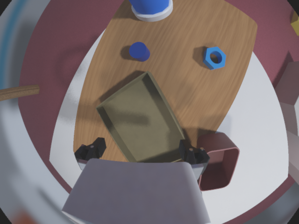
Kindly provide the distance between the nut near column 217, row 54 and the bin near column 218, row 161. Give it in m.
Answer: approx 0.232 m
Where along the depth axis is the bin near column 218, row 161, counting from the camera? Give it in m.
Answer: Roughly 0.209 m.
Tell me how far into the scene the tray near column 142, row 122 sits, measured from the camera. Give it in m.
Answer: 0.229 m or so.
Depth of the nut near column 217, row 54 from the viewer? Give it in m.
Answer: I'd estimate 0.159 m.
